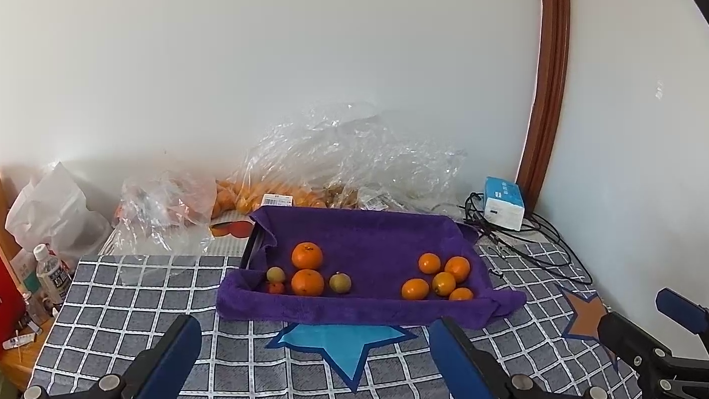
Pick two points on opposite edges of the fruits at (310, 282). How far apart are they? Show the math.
Physical span ~ 4.2 cm
Edges: (291, 281), (324, 283)
Span in the image = sqrt((324 - 291)**2 + (283 - 281)**2) = 33 px
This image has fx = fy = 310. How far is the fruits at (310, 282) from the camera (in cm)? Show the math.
Distance = focal length * physical span / span in the image = 310 * 4.2 / 33 = 39.5 cm
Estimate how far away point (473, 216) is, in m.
0.57
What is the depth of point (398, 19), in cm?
48.0
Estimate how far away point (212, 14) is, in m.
0.44
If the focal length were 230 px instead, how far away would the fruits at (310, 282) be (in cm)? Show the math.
Distance = focal length * physical span / span in the image = 230 * 4.2 / 33 = 29.3 cm
